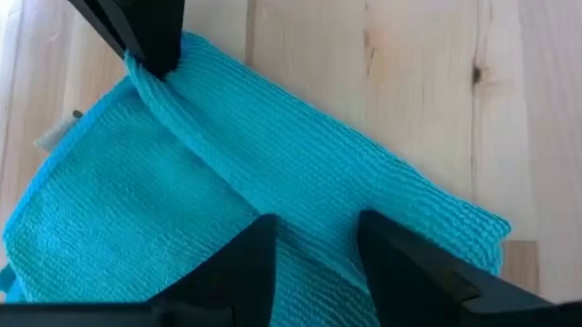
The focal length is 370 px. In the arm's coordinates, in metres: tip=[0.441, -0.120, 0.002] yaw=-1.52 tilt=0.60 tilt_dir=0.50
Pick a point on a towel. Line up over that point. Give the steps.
Towel: at (316, 236)
Spot straight below the gripper: (316, 229)
Offset right in the image ≈ 0.000 m
Offset up in the image ≈ -0.002 m
Image right, in the arm's axes = (cos(yaw), sin(yaw)) = (cos(-1.52), sin(-1.52)) = (0.051, -0.999)
Image up, in the arm's axes = (-sin(yaw), cos(yaw)) = (0.999, 0.051)
Move = offset right * image right + offset up * image up = 0.000 * (0.051, -0.999) + (-0.002) * (0.999, 0.051) = (-0.002, 0.000) m
New position = tip + move = (0.441, -0.120) + (-0.002, 0.000) = (0.439, -0.120) m
Length of the move = sqrt((-0.002)^2 + 0.000^2) = 0.002 m
Lined up before moving (within 0.02 m)? 0.002 < 0.02, so yes
